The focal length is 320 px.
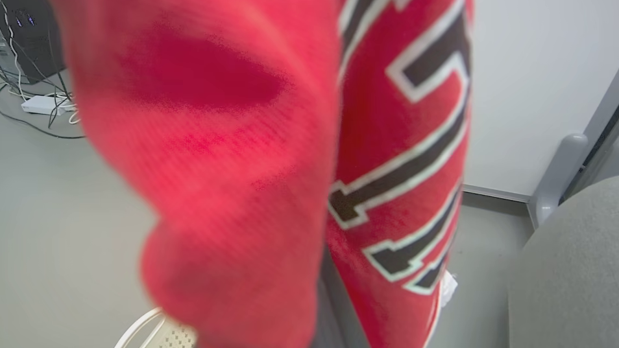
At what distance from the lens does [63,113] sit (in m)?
1.20

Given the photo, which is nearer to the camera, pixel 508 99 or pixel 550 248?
pixel 550 248

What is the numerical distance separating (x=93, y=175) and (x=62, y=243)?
0.859 feet

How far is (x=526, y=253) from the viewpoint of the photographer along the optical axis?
46.4cm

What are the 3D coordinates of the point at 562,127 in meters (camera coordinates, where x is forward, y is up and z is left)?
(0.597, 0.084, -0.458)

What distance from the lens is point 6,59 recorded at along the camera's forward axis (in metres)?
1.26

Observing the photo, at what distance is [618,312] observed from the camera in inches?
10.56

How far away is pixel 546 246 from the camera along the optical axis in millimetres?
415

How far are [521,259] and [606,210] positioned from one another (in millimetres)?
147

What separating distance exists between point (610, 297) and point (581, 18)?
1.401ft

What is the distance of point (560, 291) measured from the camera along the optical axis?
13.72 inches

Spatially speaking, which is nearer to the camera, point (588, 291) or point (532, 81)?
point (588, 291)

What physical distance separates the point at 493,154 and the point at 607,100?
0.640 feet

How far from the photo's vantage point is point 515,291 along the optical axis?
17.87 inches

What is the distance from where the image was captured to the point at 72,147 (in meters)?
1.02

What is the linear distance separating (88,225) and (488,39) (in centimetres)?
94.5

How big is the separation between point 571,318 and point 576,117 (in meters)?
0.41

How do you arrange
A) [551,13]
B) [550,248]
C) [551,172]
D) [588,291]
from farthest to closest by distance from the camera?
1. [551,172]
2. [551,13]
3. [550,248]
4. [588,291]

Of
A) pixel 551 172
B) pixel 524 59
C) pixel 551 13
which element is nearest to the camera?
pixel 551 13

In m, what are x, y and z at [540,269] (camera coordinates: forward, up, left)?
(0.406, -0.120, -0.287)

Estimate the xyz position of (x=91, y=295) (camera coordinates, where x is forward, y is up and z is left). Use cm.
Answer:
(60.3, -24.8, 44.4)

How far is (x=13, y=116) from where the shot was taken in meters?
1.20

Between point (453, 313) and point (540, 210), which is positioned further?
point (540, 210)
